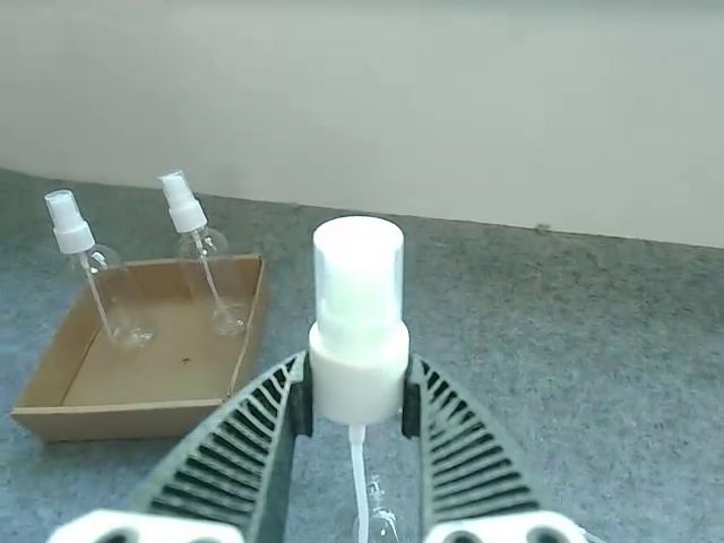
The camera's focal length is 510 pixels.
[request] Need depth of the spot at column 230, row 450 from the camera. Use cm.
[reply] The spot at column 230, row 450 sits about 9.4 cm away.
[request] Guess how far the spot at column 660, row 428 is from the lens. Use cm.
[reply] About 34.8 cm.
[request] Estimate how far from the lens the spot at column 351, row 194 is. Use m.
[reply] About 0.539 m.
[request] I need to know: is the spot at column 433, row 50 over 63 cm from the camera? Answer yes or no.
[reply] No.
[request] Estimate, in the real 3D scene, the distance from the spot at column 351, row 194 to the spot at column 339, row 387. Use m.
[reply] That's roughly 0.435 m.
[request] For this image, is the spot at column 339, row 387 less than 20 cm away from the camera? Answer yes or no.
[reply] Yes.
